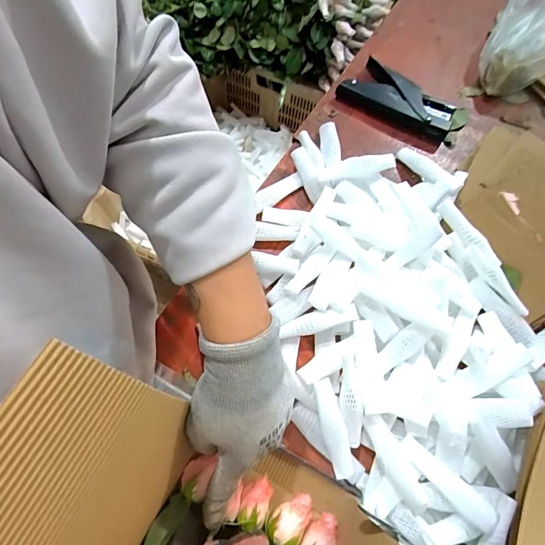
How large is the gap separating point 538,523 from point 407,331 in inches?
6.86

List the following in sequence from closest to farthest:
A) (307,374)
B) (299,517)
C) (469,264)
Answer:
1. (299,517)
2. (307,374)
3. (469,264)

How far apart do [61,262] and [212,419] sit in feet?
0.466

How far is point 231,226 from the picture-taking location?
0.841 ft

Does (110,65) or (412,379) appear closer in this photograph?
(110,65)

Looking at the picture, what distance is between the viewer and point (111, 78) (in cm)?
19.9

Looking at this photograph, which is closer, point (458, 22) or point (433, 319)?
point (433, 319)

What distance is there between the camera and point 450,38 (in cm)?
56.7

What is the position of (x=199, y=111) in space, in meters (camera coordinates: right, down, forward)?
(-0.048, -0.105, 0.252)

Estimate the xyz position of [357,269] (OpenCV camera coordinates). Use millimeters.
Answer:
(94, -4, 423)

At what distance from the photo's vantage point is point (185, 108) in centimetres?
24.1

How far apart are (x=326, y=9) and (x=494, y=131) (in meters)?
0.759

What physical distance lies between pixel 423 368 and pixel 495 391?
6.5 centimetres

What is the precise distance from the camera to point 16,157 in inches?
7.11

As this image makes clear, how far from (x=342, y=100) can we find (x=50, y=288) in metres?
0.446

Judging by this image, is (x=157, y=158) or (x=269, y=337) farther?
(x=269, y=337)

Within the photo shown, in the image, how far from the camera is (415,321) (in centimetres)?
38.3

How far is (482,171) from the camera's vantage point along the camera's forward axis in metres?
0.476

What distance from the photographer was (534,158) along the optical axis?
45.6 cm

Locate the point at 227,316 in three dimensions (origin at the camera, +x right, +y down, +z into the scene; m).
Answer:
(-0.030, 0.029, 0.259)

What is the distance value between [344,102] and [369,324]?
0.312 metres

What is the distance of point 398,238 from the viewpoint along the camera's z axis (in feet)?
1.387

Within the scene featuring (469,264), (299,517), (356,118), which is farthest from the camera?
(356,118)
